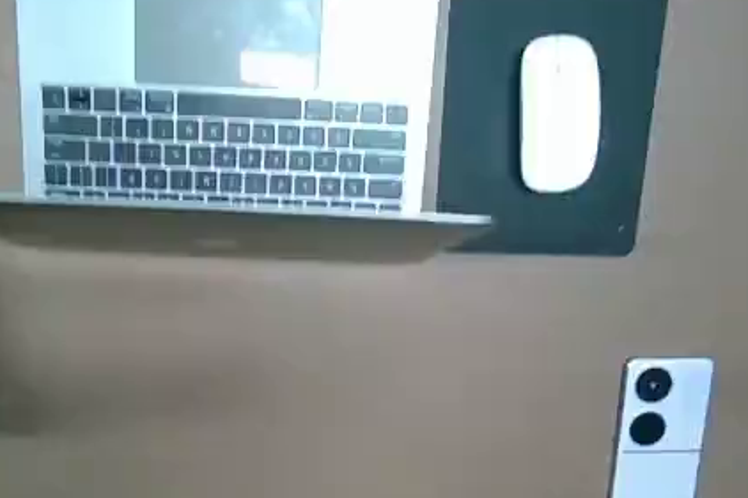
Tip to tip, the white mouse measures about 5 inches.
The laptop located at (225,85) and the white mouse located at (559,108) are 10 inches apart.
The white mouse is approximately 2 inches in width.
